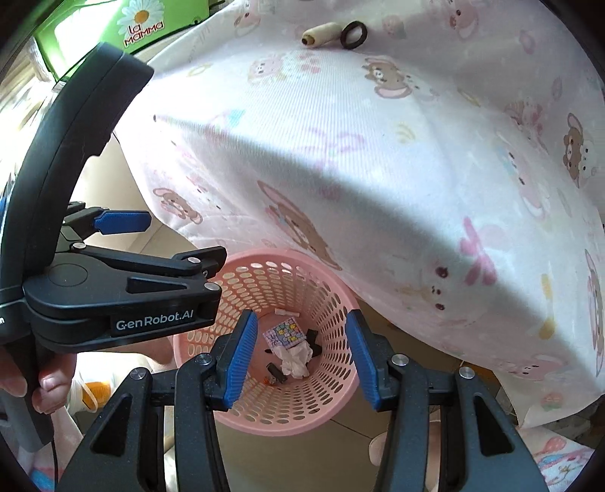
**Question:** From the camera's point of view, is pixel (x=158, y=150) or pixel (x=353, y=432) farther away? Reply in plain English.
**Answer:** Given pixel (x=353, y=432) and pixel (x=158, y=150), the farther one from the lens is pixel (x=353, y=432).

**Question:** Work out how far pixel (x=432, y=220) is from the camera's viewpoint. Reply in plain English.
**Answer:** The distance between the lens and pixel (x=432, y=220) is 8.0 cm.

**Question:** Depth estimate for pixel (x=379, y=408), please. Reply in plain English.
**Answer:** Along the camera's viewing axis, pixel (x=379, y=408) is 6.1 cm out.

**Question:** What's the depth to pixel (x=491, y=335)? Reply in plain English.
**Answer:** By my estimate, pixel (x=491, y=335) is 8.8 cm from the camera.

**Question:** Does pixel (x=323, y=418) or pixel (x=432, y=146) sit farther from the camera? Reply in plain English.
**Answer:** Comparing how far pixel (x=323, y=418) and pixel (x=432, y=146) are from the camera, the farther is pixel (x=323, y=418).

